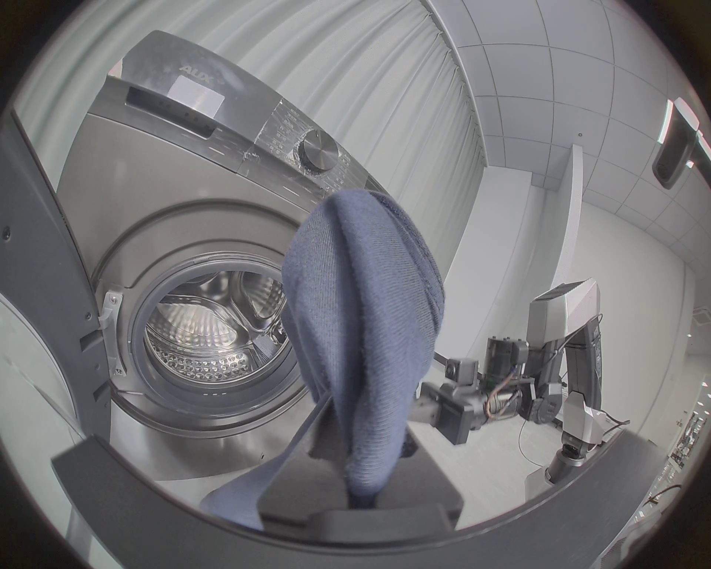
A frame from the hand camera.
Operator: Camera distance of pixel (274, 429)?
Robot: 39.5 centimetres
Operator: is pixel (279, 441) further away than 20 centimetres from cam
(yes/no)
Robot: yes
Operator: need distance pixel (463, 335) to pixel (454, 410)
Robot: 240.8 centimetres
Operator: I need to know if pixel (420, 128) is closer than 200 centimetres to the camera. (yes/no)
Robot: yes
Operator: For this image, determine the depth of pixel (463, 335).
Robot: 216.5 centimetres
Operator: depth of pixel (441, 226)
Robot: 180.3 centimetres
